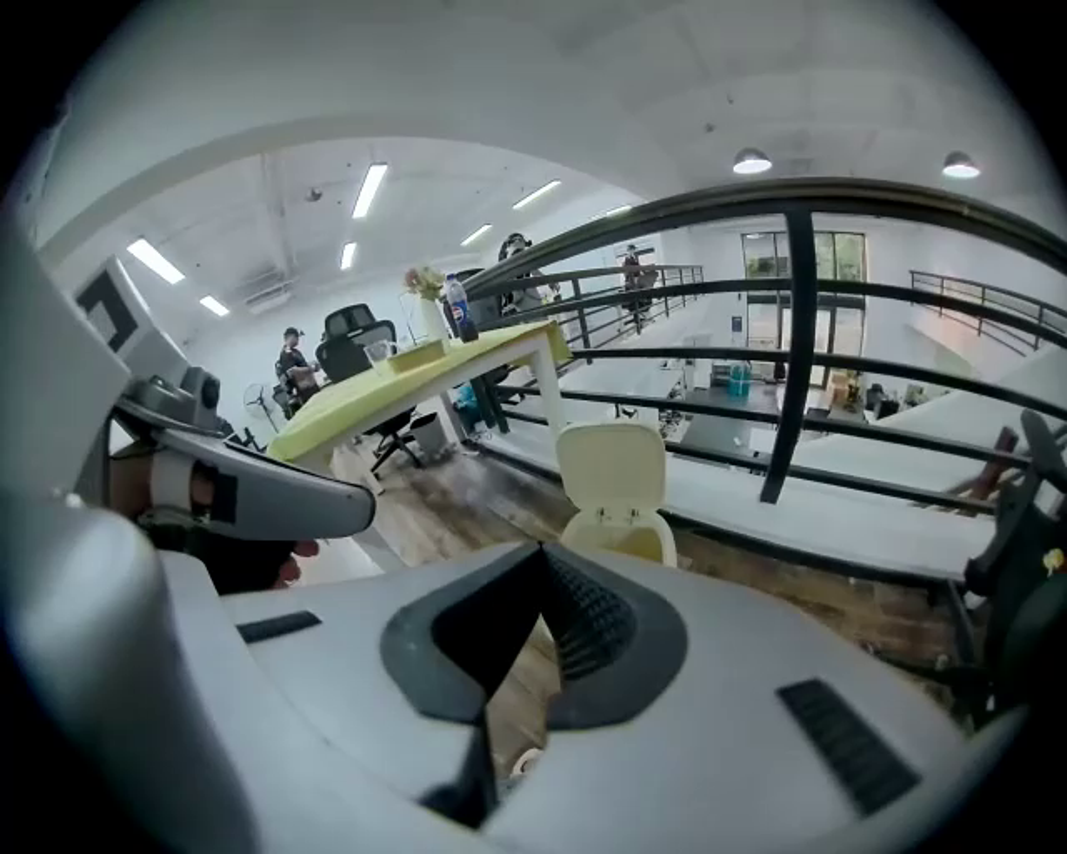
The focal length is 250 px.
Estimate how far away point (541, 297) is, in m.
2.466
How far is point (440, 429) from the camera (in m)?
1.822
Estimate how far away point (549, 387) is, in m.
0.856
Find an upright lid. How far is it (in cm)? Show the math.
Location: (611, 471)
Edge pixels: (561, 465), (664, 465)
Size in pixels = 664 − 561 = 103 px
Physical size ≈ 17.8 cm
Distance = focal length × physical size ÷ size in pixels = 250 × 17.8 ÷ 103 = 43.2 cm
